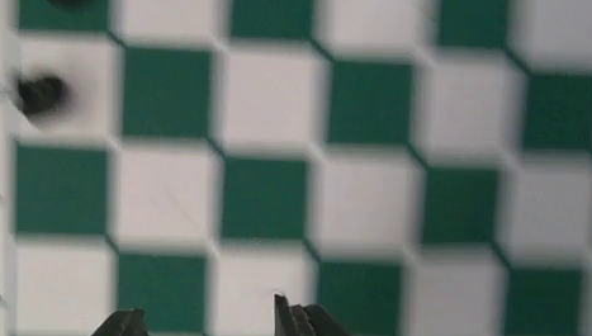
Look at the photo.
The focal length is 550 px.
In this picture, how far from the camera is the surface at 91,185? -> 19.0 cm
In this picture, how far from the camera is the surface at 492,15? -> 21.2 cm
In this picture, how far from the camera is the surface at 89,91? -> 18.6 cm
